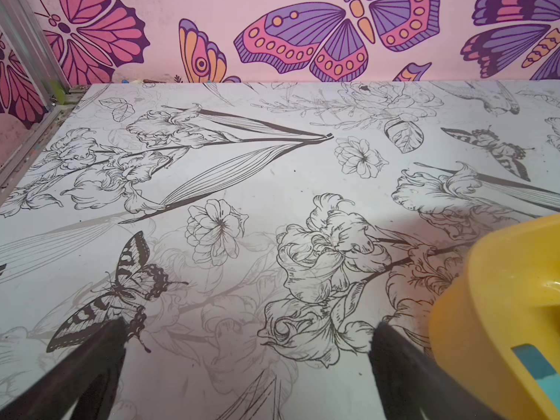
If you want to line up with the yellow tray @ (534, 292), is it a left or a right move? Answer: With respect to the fingers, the yellow tray @ (534, 292) is located on the right.
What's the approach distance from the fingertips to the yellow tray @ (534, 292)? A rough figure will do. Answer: Depth-wise, along the approach, the yellow tray @ (534, 292) lies in front of the fingers by 0.07 meters.
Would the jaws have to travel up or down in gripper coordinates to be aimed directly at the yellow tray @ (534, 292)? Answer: In the gripper's frame, pointing straight at the yellow tray @ (534, 292) requires the gripper to move down.
